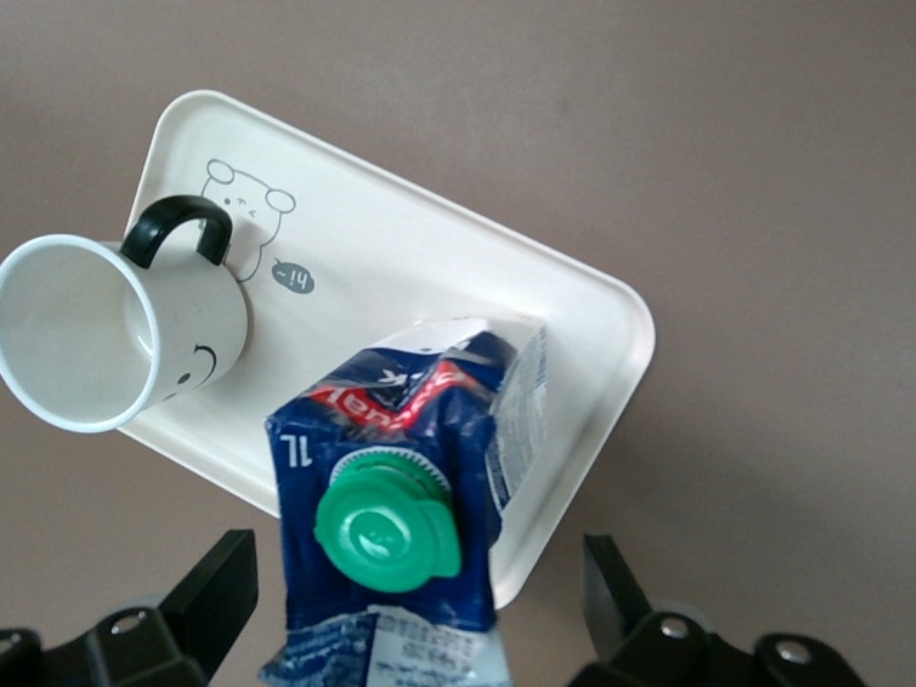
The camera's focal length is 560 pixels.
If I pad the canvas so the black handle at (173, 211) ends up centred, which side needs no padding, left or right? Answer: right
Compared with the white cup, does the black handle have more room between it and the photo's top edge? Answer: no
